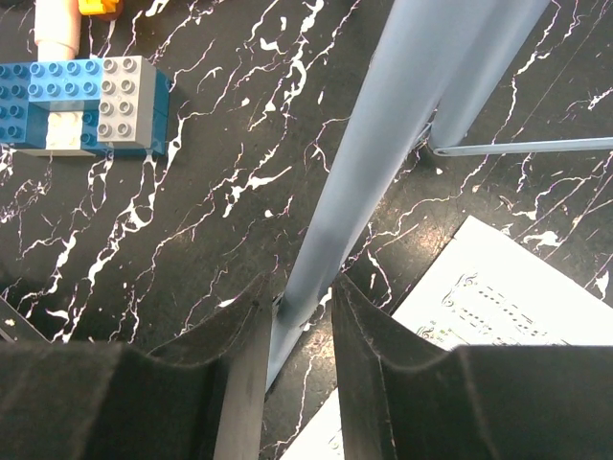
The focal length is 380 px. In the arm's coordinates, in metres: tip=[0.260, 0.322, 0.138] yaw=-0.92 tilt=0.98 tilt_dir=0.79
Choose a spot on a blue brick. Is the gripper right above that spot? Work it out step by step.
Blue brick: at (62, 85)
Where the gripper would land: (303, 283)
Gap right in the image ≈ -0.205 m
Gap up in the image ≈ 0.145 m
Image right, in the arm's axes = (cos(yaw), sin(yaw)) = (cos(-0.92), sin(-0.92)) = (0.606, -0.796)
Image up, in the arm's axes = (-sin(yaw), cos(yaw)) = (0.796, 0.606)
Move = gap right * image right + gap up * image up = -0.205 * (0.606, -0.796) + 0.145 * (0.796, 0.606) = (-0.009, 0.251) m
New position = tip + move = (0.260, 0.322) + (-0.009, 0.251) = (0.251, 0.573) m
Distance to move = sqrt((-0.009)^2 + 0.251^2) = 0.251 m
Lined up (within 0.02 m)? 0.251 >= 0.02, so no
